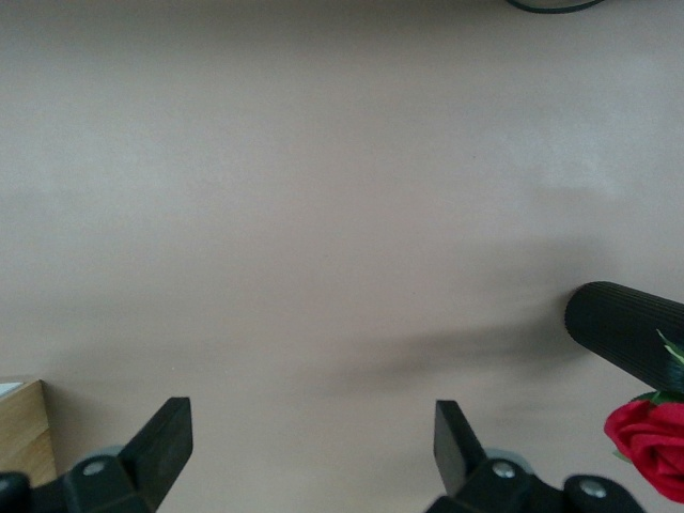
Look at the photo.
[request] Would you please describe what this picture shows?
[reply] Two black gripper fingers reach over a pale, smooth surface, with a red rose and a dark ribbed cylinder at the right and part of a wooden object at the lower left.
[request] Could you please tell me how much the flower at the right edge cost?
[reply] Sorry, the photo can't show its price.
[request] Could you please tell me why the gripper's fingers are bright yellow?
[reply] They're actually black, not yellow.
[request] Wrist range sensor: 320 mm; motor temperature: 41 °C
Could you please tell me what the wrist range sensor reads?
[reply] It reads 320 mm.
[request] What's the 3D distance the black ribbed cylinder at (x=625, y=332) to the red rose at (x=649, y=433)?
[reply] 250 millimeters
